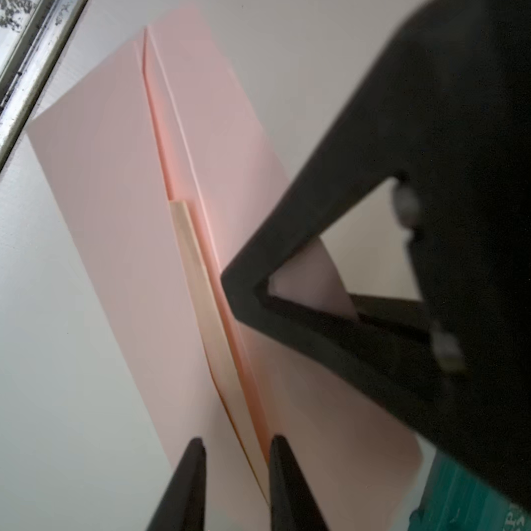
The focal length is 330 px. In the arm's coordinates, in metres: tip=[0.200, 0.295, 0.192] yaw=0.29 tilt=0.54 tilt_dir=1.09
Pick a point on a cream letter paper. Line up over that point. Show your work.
Cream letter paper: at (203, 296)
Spot straight below the gripper: (144, 318)
Offset right in the picture ≈ -0.001 m
Offset up in the picture ≈ 0.040 m
Picture right, in the arm's axes = (cos(yaw), sin(yaw)) = (cos(0.29), sin(0.29)) = (0.958, 0.286)
Picture up, in the arm's axes = (-sin(yaw), cos(yaw)) = (-0.286, 0.958)
Move = offset right · picture right + offset up · picture up = -0.001 · (0.958, 0.286) + 0.040 · (-0.286, 0.958) = (-0.012, 0.038) m
Target = tip + move = (0.200, 0.295) + (-0.012, 0.038) = (0.188, 0.333) m
Length of the move = √((-0.012)² + 0.038²) = 0.040 m
Lined up already (within 0.02 m)? 0.040 ≥ 0.02, so no
